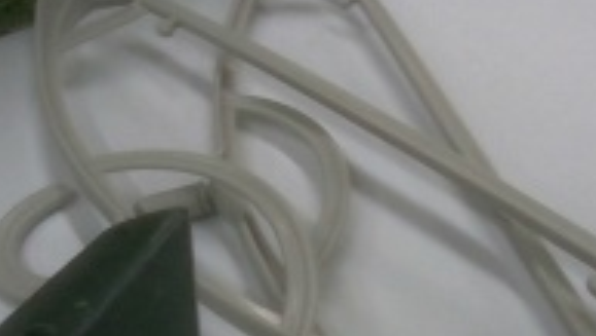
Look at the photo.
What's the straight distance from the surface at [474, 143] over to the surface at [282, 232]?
I'd say 3.8 inches.
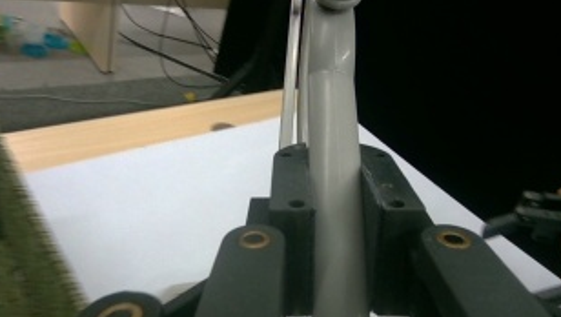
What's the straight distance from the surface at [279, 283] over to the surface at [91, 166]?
I'd say 18.0 inches.
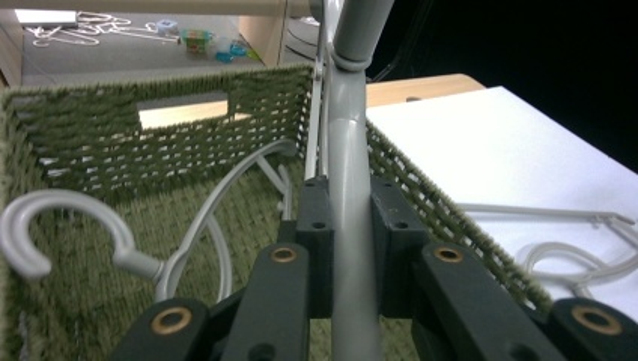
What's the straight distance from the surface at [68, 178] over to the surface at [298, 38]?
I'd say 81.5 inches.
